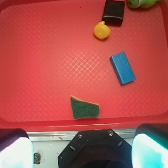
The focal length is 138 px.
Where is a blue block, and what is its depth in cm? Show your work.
Location: (122, 68)
Edge pixels: (116, 54), (128, 82)
Size in the image = √((128 - 116)² + (82 - 54)²) = 30 px
Physical size ≈ 6.1 cm
Distance = focal length · physical size / size in the image = 138 · 6.1 / 30 = 28.1 cm
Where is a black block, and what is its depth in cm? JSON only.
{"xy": [113, 13], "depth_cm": 27.5}
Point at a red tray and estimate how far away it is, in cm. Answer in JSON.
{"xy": [35, 61], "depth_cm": 29.8}
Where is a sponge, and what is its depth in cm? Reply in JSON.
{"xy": [85, 109], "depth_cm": 26.3}
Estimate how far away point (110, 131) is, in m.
0.263
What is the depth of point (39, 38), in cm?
30.3
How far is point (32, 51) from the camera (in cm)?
30.0
